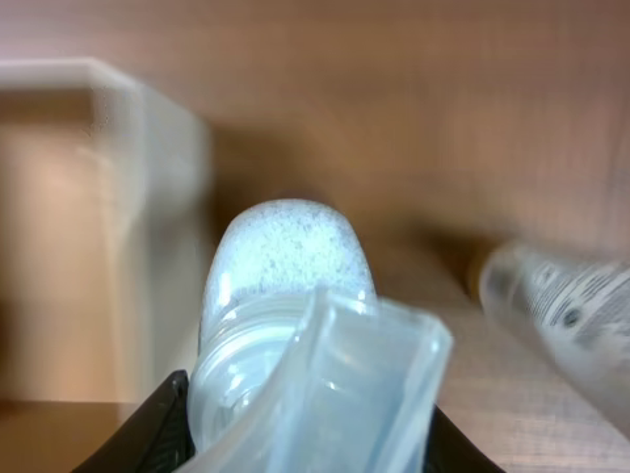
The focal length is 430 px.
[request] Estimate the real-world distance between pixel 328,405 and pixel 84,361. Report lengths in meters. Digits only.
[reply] 0.26
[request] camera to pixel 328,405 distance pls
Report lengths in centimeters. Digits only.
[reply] 8
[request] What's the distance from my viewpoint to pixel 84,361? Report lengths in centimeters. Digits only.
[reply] 28
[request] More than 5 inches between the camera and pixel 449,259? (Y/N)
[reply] Y
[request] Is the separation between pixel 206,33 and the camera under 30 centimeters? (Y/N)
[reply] Y
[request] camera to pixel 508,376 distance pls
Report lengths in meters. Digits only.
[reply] 0.27
